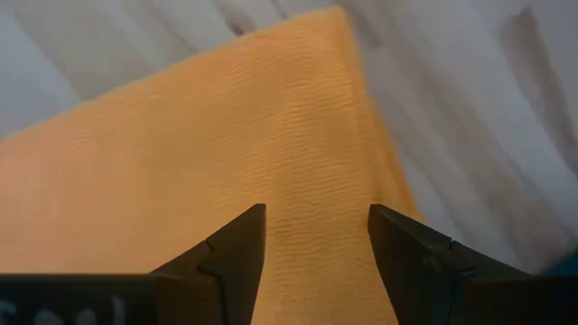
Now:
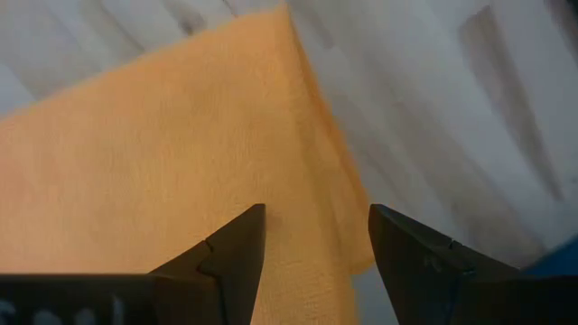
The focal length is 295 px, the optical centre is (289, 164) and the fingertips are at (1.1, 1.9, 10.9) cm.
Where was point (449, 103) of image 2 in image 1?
[490, 102]
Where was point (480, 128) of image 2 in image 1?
[518, 127]
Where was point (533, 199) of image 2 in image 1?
[566, 193]
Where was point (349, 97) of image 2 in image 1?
[395, 97]
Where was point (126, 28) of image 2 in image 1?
[176, 28]
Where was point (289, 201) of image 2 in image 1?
[329, 201]
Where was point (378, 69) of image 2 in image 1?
[424, 69]
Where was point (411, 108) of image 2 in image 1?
[454, 108]
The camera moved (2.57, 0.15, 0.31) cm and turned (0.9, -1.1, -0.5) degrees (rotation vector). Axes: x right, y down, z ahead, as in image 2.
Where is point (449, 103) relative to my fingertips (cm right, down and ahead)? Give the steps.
Match in image 1: (490, 102)
Lens distortion: small
Corrected for the turn = (490, 102) rotated by (-0.9, 1.1, 0.5) degrees = (498, 108)
Disparity in x = 498 - 449 = 49 px
Pixels from centre = 498 - 289 = 209 px
Depth = (focal length * move right - pixels from centre * move ahead) / disparity = (295 * 2.57 - 209 * 0.31) / 49 = (758.15 - 64.79) / 49 = 693.36 / 49 = 14.2 cm
Right of the camera = (x - centre x) * depth / focal length = (449 - 289) * 14.2 / 295 = 7.7 cm
Down from the camera = (y - centre y) * depth / focal length = (103 - 164) * 14.2 / 295 = -2.9 cm
From the fingertips = (right, down, depth) - fingertips = (7.7, -2.9, 14.2) - (1.1, 1.9, 10.9) = (6.6, -4.8, 3.3) cm
If I closed now, would that point be between the fingertips? no
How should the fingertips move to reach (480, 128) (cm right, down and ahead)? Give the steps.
Match in image 1: (518, 127)
Lens distortion: small
Corrected for the turn = (518, 127) rotated by (-0.9, 1.1, 0.5) degrees = (527, 133)
Disparity in x = 527 - 480 = 47 px
Pixels from centre = 527 - 289 = 238 px
Depth = (focal length * move right - pixels from centre * move ahead) / disparity = (295 * 2.57 - 238 * 0.31) / 47 = (758.15 - 73.78) / 47 = 684.37 / 47 = 14.6 cm
Right of the camera = (x - centre x) * depth / focal length = (480 - 289) * 14.6 / 295 = 9.5 cm
Down from the camera = (y - centre y) * depth / focal length = (128 - 164) * 14.6 / 295 = -1.8 cm
From the fingertips = (right, down, depth) - fingertips = (9.5, -1.8, 14.6) - (1.1, 1.9, 10.9) = (8.4, -3.7, 3.7) cm
If I closed now, would that point be between the fingertips? no
